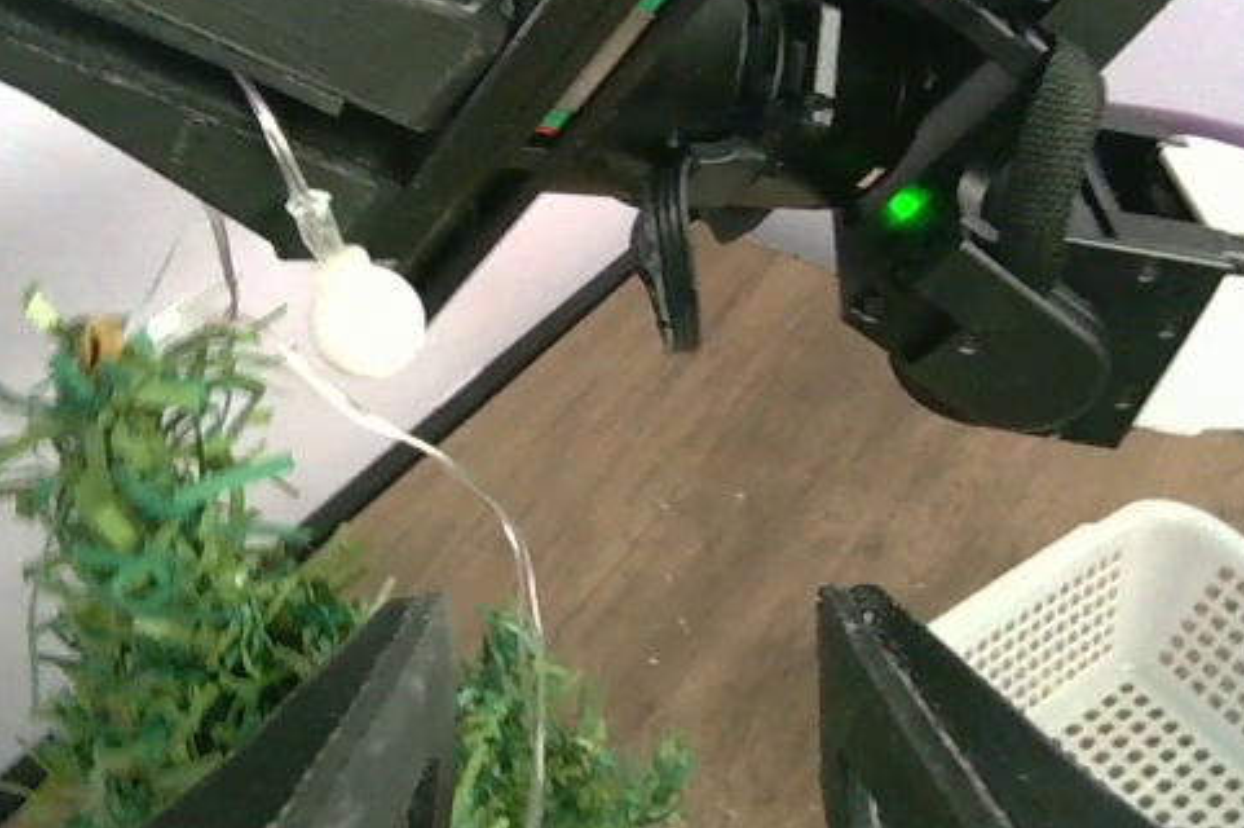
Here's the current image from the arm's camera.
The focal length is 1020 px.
- Which way along the image's horizontal axis does the white bulb seen at (x=368, y=309) need to go to meet the basket seen at (x=1206, y=684)? Reply with left or right.
- Right
- The basket seen at (x=1206, y=684) is where the white bulb seen at (x=368, y=309) needs to go. Does it have to move closer to the camera or farther from the camera?
- Farther
- which way does the basket seen at (x=1206, y=684) move in the image to get to the white bulb seen at (x=368, y=309), up or down?
- Up
